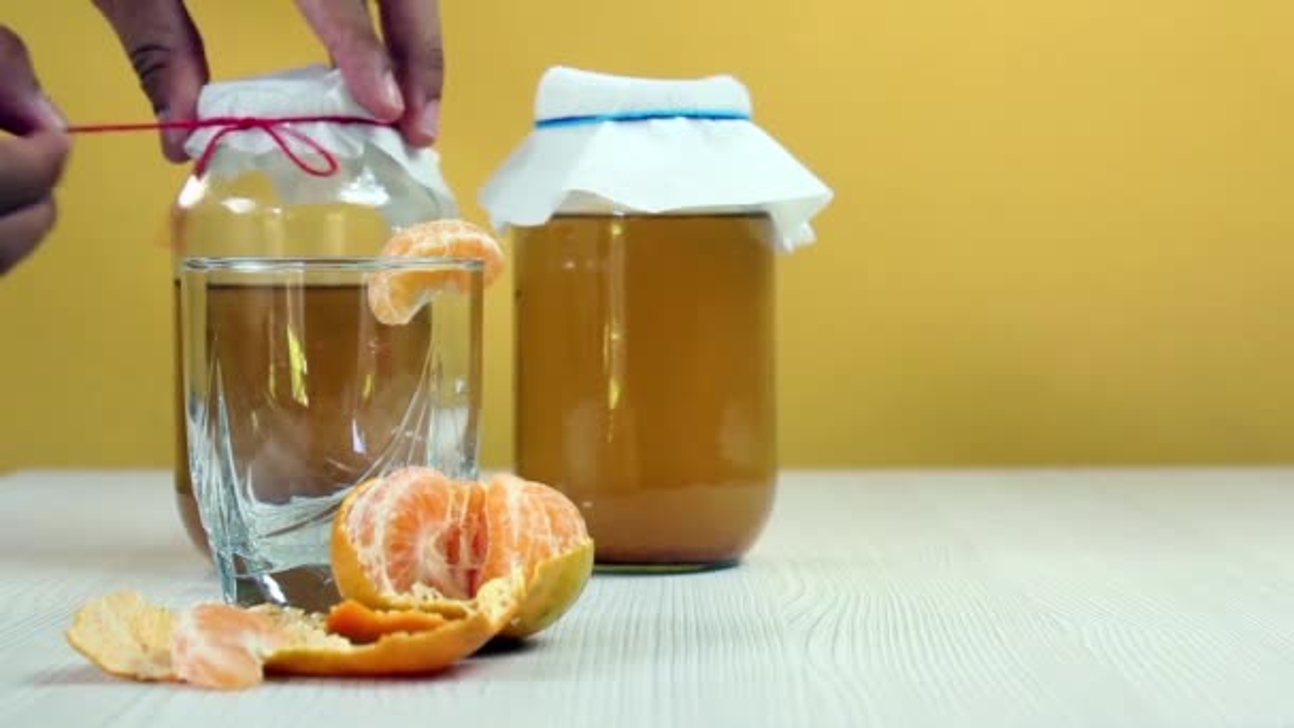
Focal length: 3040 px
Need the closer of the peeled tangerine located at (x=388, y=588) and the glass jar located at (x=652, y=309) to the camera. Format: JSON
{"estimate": "peeled tangerine"}
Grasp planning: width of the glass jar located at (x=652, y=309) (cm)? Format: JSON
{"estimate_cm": 8.2}
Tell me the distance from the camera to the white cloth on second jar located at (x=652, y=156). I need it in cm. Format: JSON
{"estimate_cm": 95.9}
